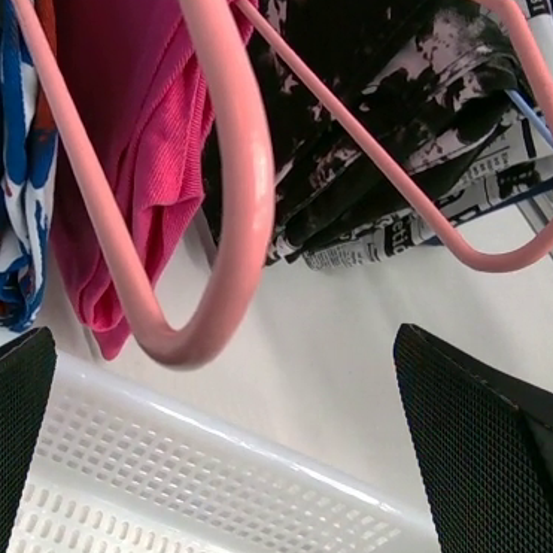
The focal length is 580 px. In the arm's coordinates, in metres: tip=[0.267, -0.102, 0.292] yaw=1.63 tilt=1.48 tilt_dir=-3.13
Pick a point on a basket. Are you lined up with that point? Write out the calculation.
Basket: at (161, 513)
Where the gripper would land if lowered straight down: (59, 526)
Error right in the picture: about 0.065 m
Error up in the picture: about 0.011 m
Picture right, in the arm's axes = (cos(yaw), sin(yaw)) = (cos(1.63), sin(1.63)) = (-0.059, 0.998)
Picture up, in the arm's axes = (-sin(yaw), cos(yaw)) = (-0.998, -0.059)
Move = error right * picture right + error up * picture up = 0.065 * (-0.059, 0.998) + 0.011 * (-0.998, -0.059) = (-0.015, 0.064) m
Target = tip + move = (0.267, -0.102) + (-0.015, 0.064) = (0.252, -0.038) m
Distance to move = sqrt((-0.015)^2 + 0.064^2) = 0.066 m
Lined up (within 0.02 m)? 0.066 >= 0.02, so no
